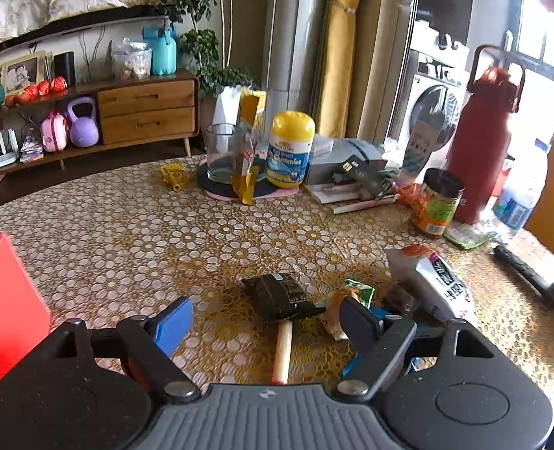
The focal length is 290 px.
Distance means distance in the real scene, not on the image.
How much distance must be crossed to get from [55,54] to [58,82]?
251 mm

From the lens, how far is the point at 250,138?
0.362 m

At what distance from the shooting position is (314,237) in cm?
36.2

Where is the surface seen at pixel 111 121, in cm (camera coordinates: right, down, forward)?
(-81.4, -51.6, 123.3)

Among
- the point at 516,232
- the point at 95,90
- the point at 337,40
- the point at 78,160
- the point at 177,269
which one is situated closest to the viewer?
the point at 177,269

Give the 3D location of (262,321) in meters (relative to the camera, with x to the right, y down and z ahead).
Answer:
(-0.013, 0.087, 0.256)

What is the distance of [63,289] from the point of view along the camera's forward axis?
0.809ft

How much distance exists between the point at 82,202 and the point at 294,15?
1367 millimetres

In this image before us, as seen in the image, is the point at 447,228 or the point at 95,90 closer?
the point at 447,228

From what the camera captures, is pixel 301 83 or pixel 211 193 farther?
pixel 301 83

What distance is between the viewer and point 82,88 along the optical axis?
1.136 m

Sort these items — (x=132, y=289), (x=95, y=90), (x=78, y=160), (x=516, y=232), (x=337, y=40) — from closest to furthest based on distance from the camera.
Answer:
(x=132, y=289) → (x=516, y=232) → (x=95, y=90) → (x=337, y=40) → (x=78, y=160)

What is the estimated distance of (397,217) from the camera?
1.376 ft

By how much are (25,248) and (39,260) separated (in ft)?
0.148

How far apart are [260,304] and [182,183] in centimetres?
25.7

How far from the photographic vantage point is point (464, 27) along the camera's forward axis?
4.468 feet

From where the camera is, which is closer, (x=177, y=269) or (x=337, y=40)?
(x=177, y=269)

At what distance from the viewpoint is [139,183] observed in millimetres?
424

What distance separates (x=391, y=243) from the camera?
370mm

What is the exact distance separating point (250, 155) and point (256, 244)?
0.120 metres

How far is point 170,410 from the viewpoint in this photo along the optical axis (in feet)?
0.165

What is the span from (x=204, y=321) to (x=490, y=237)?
18.14 inches

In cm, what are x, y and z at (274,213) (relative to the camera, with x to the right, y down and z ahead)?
(-0.3, -1.5, 39.4)
